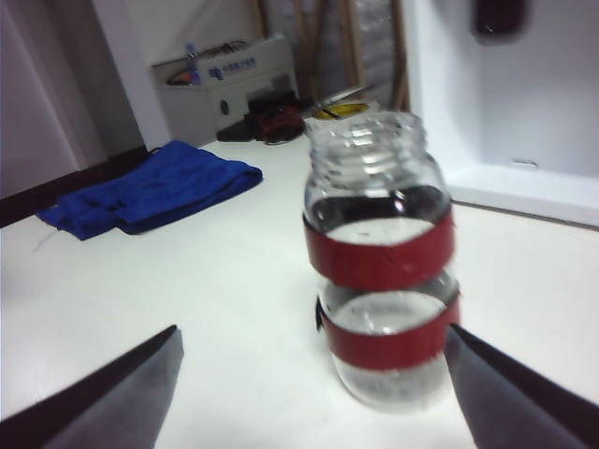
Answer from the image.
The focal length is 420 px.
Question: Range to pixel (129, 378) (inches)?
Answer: 3.6 in

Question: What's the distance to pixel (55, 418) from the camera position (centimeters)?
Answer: 7.4 cm

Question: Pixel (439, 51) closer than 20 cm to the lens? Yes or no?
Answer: no

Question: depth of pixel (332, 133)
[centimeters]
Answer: 18.0 cm

